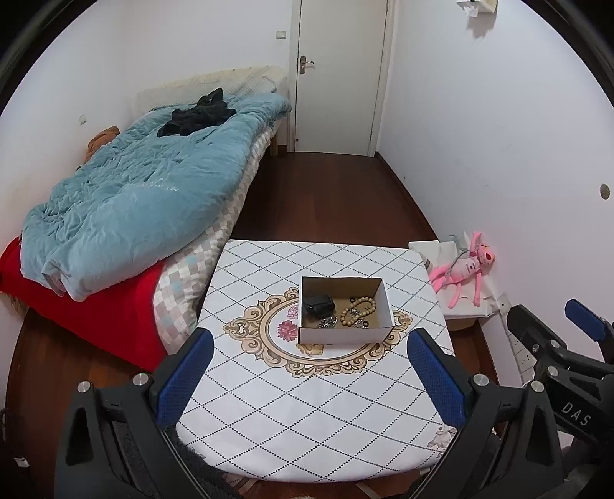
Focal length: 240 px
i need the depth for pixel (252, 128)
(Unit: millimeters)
Roughly 1139 mm.
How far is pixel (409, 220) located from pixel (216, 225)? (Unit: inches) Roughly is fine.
It's about 53 in.
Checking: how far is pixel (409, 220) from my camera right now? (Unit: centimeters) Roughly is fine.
155 cm or so.
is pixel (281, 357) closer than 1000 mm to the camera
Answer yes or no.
Yes.
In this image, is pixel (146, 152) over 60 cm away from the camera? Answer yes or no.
Yes.
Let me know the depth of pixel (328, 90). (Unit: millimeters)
The depth is 1795 mm.
